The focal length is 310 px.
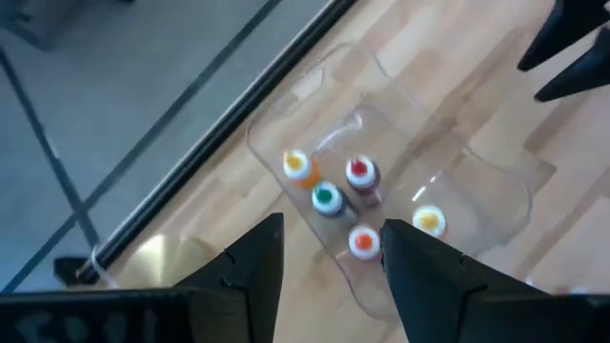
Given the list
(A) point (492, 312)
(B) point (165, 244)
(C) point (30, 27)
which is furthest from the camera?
(C) point (30, 27)

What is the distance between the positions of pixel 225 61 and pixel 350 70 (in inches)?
62.59

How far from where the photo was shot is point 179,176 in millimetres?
489

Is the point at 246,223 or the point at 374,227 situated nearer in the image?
the point at 374,227

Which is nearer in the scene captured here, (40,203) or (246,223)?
(246,223)

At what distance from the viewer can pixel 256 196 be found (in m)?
0.445

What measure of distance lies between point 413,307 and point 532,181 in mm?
346

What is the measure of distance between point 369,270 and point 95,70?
254.5cm

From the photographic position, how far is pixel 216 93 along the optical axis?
5.908ft

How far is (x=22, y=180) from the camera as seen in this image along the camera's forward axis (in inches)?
79.99

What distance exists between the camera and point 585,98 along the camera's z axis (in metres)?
0.353

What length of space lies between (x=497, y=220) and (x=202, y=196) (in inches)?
15.62

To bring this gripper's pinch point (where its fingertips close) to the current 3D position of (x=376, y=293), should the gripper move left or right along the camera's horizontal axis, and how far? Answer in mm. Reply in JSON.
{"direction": "right", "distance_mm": 69}

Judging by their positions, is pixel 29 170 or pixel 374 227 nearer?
pixel 374 227

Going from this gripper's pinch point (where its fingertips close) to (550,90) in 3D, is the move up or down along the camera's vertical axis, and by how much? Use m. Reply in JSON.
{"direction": "up", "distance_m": 0.096}

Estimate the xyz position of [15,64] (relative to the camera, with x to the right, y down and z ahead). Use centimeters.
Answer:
(-237.1, -89.7, 248.3)

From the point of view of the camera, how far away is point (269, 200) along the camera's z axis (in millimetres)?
437

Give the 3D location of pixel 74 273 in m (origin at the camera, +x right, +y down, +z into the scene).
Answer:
(-0.363, 0.155, 0.476)

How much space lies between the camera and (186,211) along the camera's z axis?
0.475 meters

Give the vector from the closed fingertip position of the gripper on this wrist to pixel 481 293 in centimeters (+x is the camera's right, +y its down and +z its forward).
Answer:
(2.3, 0.4, -5.1)

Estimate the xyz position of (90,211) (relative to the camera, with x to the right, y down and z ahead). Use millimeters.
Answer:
(-1294, 221, 1816)

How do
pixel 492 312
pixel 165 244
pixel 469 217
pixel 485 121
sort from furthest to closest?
pixel 165 244 → pixel 485 121 → pixel 469 217 → pixel 492 312

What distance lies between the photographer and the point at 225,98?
69.55 inches

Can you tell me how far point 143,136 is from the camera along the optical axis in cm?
187.1

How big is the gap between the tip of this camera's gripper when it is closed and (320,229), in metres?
0.297

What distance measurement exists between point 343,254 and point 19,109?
116.32 inches

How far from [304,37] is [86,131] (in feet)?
6.889
